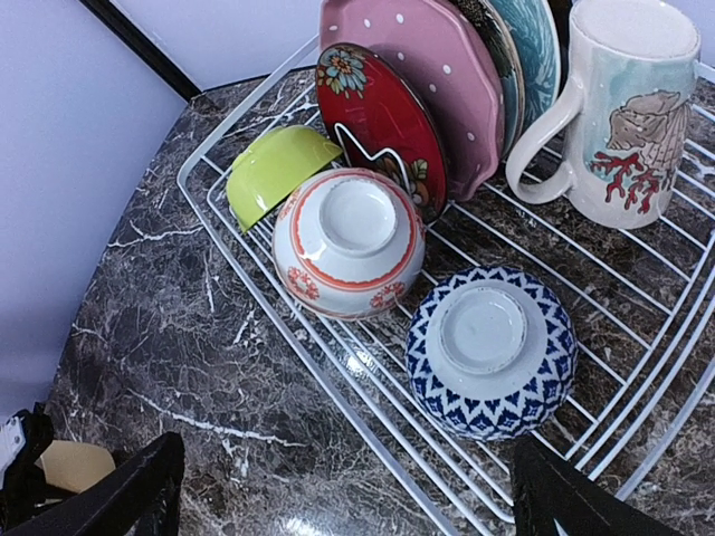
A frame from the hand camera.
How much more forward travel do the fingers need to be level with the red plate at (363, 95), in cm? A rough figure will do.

25 centimetres

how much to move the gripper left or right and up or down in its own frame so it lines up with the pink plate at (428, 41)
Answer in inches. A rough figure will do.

2 inches to the right; 5 inches up

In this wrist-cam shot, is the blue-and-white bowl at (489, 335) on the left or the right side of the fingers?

Right

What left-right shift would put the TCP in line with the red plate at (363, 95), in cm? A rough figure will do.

1 centimetre to the right

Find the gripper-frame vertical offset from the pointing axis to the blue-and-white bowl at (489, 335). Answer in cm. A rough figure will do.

3 centimetres down

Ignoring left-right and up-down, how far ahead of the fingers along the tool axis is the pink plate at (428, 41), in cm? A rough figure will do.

20 centimetres

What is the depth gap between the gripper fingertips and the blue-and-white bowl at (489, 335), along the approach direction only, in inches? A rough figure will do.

4 inches

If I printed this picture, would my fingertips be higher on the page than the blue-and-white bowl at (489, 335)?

No

